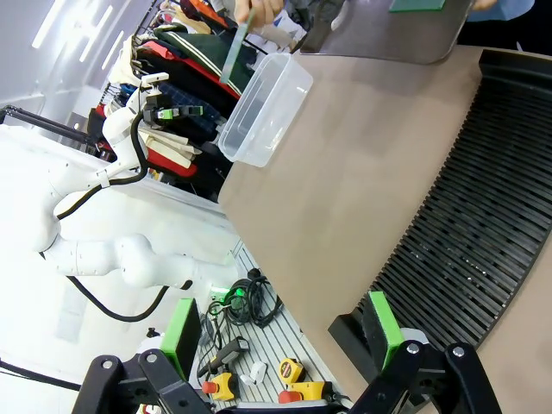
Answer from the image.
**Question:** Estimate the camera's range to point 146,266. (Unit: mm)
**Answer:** 861mm

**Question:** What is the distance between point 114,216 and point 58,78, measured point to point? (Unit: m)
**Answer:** 2.850m

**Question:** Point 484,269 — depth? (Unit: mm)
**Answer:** 295mm

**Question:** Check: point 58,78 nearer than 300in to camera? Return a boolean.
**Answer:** True

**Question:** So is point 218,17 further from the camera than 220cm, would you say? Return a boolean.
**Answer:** True

